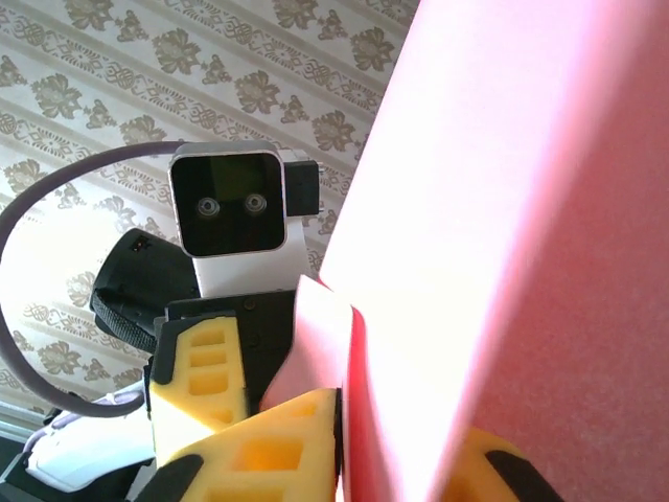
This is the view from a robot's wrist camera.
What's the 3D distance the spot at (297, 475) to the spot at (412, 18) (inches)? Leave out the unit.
28.7
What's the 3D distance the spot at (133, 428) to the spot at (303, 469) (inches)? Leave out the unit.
12.5
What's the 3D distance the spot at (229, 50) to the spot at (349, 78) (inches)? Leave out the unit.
7.7
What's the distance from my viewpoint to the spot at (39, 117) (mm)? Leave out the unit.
630
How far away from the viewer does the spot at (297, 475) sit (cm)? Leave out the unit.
5.9
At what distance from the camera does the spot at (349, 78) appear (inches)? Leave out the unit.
26.2
